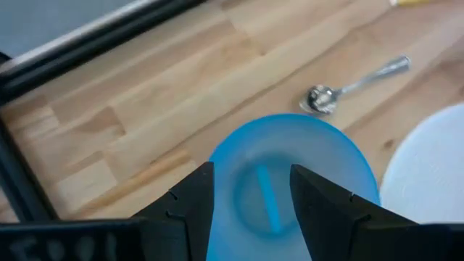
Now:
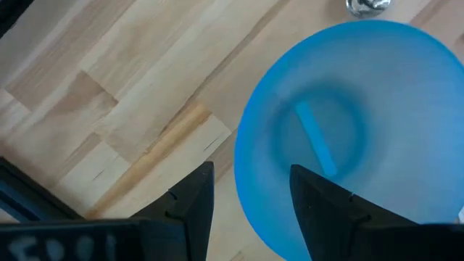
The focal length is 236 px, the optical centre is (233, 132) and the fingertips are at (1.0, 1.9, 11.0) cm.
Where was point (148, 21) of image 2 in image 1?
[168, 85]
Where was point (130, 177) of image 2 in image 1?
[113, 193]
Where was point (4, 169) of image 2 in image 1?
[19, 161]
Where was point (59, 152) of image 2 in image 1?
[67, 159]
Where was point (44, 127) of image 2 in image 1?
[64, 139]
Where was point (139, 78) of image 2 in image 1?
[147, 121]
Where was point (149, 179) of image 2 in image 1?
[129, 198]
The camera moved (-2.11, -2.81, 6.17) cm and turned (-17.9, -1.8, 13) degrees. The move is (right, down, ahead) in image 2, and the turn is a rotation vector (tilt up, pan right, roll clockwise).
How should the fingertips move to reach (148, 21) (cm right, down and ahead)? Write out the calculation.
Match in image 1: (168, 85)
Lens distortion: small
Without the rotation = (168, 85) rotated by (17.9, 1.8, -13) degrees = (151, 20)
Parallax in x = 151 - 148 = 3 px, too small to triangulate
Depth ≈ 18.9 cm
Right of the camera = (x - centre x) · depth / focal length = (148 - 233) · 18.9 / 236 = -6.8 cm
Down from the camera = (y - centre y) · depth / focal length = (21 - 132) · 18.9 / 236 = -8.9 cm
From the fingertips = (right, down, depth) - fingertips = (-6.8, -8.9, 18.9) - (1.0, 1.9, 11.0) = (-7.8, -10.8, 7.9) cm
Between the fingers? no
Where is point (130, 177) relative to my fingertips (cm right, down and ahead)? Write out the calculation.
Match in image 1: (113, 193)
Lens distortion: small
Without the rotation = (113, 193) rotated by (17.9, 1.8, -13) degrees = (135, 141)
Parallax in y = 141 - 177 = -36 px
Pixels from centre = 141 - 132 = 9 px
Depth = (focal length · move down - pixels from centre · move ahead) / parallax = (236 · (-2.81) - 9 · 6.17) / (-36) = (-663.16 - 55.53) / (-36) = -718.69 / (-36) = 20.0 cm
Right of the camera = (x - centre x) · depth / focal length = (130 - 233) · 20.0 / 236 = -8.7 cm
Down from the camera = (y - centre y) · depth / focal length = (177 - 132) · 20.0 / 236 = 3.8 cm
From the fingertips = (right, down, depth) - fingertips = (-8.7, 3.8, 20.0) - (1.0, 1.9, 11.0) = (-9.7, 1.9, 9.0) cm
Between the fingers? no
